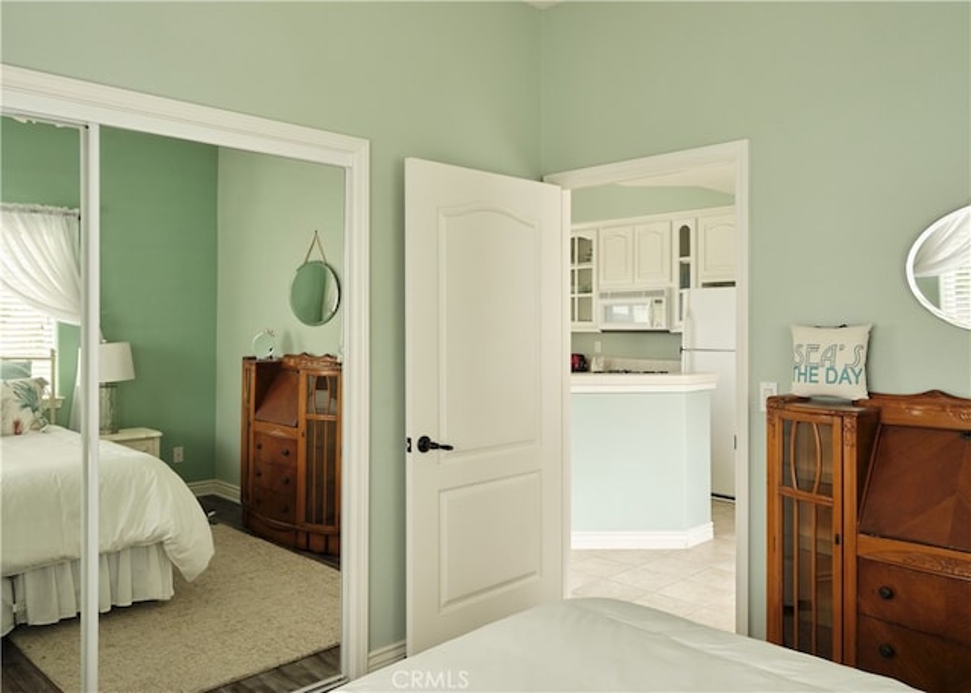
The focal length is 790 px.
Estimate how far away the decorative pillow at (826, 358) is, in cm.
285.0
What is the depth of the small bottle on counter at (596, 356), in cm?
767.2
